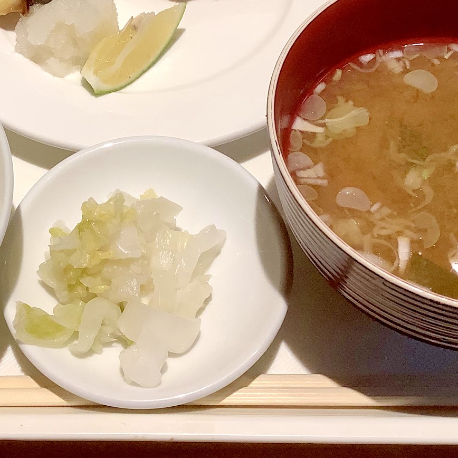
(1) Determine whether the white ceramic bowl at x=231, y=271 is narrower than 170 mm. Return a boolean.
Solution: True
(2) Determine whether the pickled cabbage is narrower than 100 mm. Return a boolean.
Solution: True
(3) Determine whether the lime wedge is narrower than 9 mm. Return a boolean.
Solution: False
